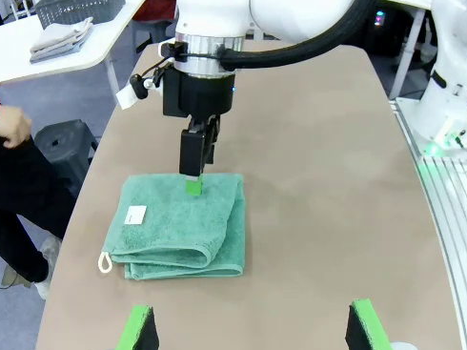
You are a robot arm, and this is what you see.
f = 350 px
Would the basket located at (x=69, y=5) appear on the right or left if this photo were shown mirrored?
right
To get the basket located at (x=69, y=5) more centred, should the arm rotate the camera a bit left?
yes
